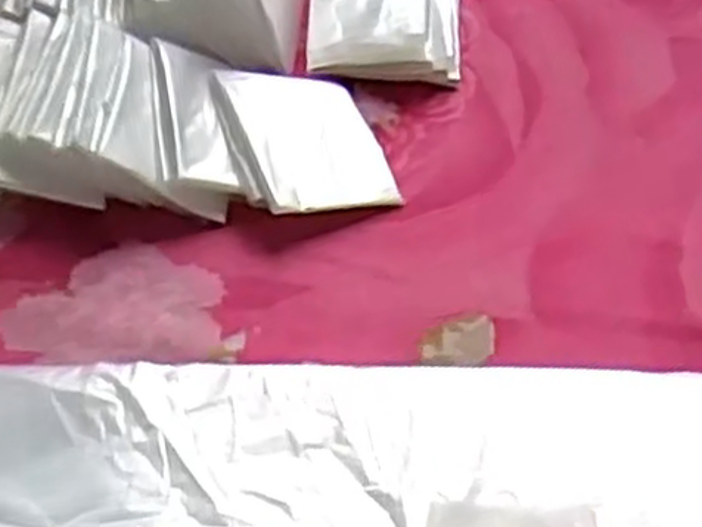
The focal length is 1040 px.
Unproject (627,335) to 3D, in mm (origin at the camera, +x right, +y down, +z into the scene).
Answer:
(114, 30, 426)

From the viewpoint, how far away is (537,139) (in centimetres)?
50.4

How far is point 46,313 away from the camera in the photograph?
1.368 ft

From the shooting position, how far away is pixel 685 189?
48.4cm

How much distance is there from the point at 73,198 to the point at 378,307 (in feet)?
0.460

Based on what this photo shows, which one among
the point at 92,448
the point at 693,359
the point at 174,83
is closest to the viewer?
the point at 92,448

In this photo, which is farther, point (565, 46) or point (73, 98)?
point (565, 46)

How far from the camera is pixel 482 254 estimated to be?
1.486 ft

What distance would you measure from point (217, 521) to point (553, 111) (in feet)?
0.904

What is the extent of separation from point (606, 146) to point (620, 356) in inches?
5.02

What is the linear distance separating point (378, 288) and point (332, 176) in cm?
5.9

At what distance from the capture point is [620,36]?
1.849 ft

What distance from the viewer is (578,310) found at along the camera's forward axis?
0.435 metres

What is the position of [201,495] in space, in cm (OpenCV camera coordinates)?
(-5.1, 7.9, 35.6)

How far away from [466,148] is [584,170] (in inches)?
2.24

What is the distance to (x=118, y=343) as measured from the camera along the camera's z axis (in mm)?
408

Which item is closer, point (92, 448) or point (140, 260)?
point (92, 448)

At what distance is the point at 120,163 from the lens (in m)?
0.433

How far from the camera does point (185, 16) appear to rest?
0.491 metres

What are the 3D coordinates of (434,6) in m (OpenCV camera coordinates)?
(0.043, -0.133, 0.539)

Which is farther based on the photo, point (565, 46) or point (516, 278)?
point (565, 46)

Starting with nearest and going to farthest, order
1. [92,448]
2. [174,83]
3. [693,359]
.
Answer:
[92,448] < [693,359] < [174,83]

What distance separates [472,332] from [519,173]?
4.02 inches
